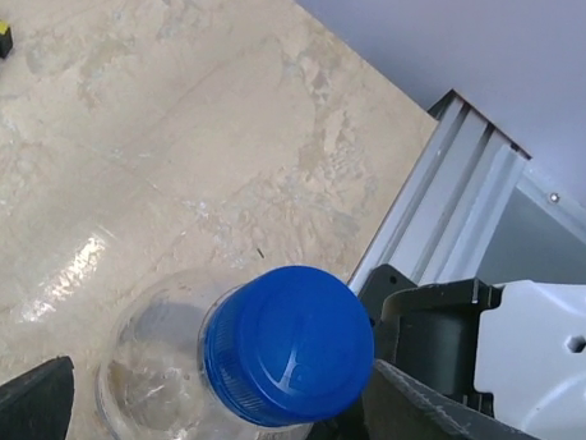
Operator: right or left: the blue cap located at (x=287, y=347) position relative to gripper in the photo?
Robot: Right
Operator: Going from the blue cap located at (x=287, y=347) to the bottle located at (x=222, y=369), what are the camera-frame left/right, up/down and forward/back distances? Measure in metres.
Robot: Left by 0.012 m / down by 0.005 m / forward by 0.005 m
